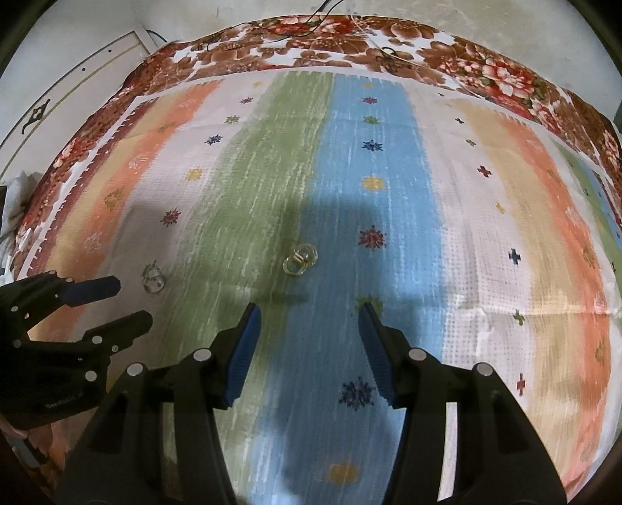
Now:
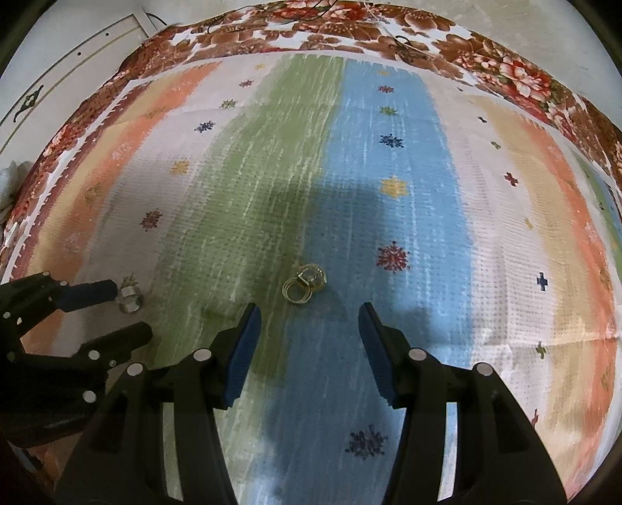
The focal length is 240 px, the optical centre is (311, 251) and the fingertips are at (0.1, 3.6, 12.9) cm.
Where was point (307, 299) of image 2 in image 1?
[303, 271]
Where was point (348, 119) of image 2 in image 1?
[335, 129]
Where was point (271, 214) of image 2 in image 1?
[272, 209]
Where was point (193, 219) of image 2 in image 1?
[208, 215]
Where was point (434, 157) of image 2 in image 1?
[410, 156]
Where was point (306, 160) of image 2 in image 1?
[300, 165]
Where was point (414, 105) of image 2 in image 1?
[395, 112]
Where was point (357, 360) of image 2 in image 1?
[345, 318]
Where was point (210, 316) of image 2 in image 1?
[224, 289]
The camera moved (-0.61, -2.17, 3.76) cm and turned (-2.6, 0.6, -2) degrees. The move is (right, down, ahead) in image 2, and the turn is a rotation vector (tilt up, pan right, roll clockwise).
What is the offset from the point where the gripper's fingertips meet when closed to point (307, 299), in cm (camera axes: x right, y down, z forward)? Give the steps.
Same point in image 1: (303, 271)
Lens distortion: small
With the camera's turn undone = (303, 271) rotated by (2.6, -0.6, 2) degrees = (300, 260)
Disparity in y = 260 - 299 = -39 px
Pixels from centre = 260 - 251 = 9 px
Depth = (focal length × move down - pixels from centre × move ahead) / disparity = (240 × (-2.17) - 9 × 3.76) / (-39) = (-520.8 - 33.84) / (-39) = -554.64 / (-39) = 14.2 cm
Right of the camera = (x - centre x) × depth / focal length = (307 - 311) × 14.2 / 240 = -0.2 cm
Down from the camera = (y - centre y) × depth / focal length = (299 - 251) × 14.2 / 240 = 2.8 cm
From the fingertips = (right, down, depth) - fingertips = (-0.2, 2.8, 14.2) - (0.1, 3.6, 12.9) = (-0.3, -0.8, 1.3) cm
Is that point where the fingertips would close? maybe
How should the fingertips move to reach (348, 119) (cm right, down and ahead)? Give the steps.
Same point in image 1: (335, 129)
Lens distortion: too large to triangulate
Depth ≈ 21.4 cm
Right of the camera ≈ 3.8 cm
Down from the camera ≈ -13.4 cm
From the fingertips = (right, down, depth) - fingertips = (3.8, -13.4, 21.4) - (0.1, 3.6, 12.9) = (3.7, -17.0, 8.5) cm
Is that point where the fingertips would close? no
